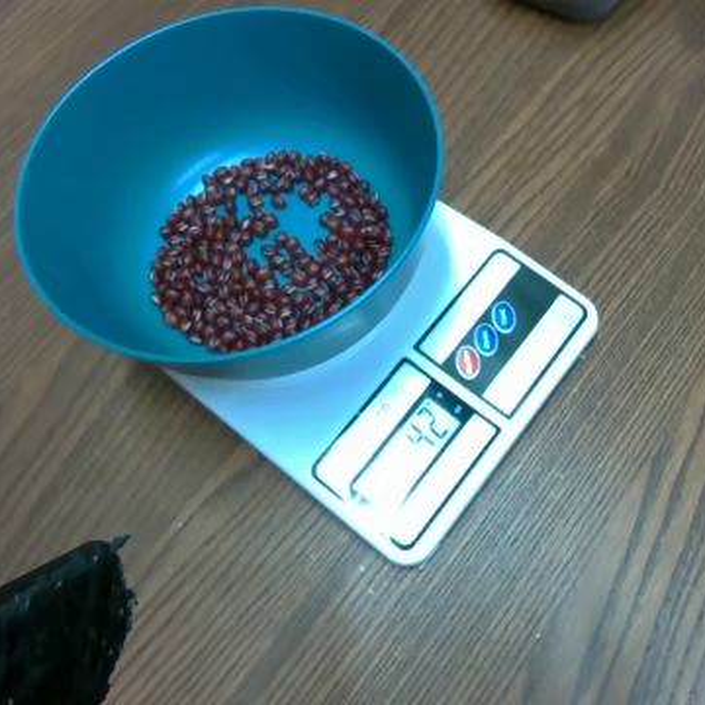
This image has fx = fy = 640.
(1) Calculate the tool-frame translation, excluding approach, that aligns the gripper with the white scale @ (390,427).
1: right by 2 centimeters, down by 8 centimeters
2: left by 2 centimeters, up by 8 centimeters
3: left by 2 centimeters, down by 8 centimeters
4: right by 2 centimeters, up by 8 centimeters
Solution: 3
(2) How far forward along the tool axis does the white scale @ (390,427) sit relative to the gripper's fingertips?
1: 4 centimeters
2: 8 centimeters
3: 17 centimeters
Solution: 3
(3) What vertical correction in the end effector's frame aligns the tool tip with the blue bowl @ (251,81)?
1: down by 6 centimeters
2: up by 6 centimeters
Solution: 2
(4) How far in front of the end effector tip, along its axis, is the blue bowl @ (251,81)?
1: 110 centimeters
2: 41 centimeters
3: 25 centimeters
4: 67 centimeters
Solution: 3
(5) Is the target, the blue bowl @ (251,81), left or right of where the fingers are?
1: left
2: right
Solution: 1
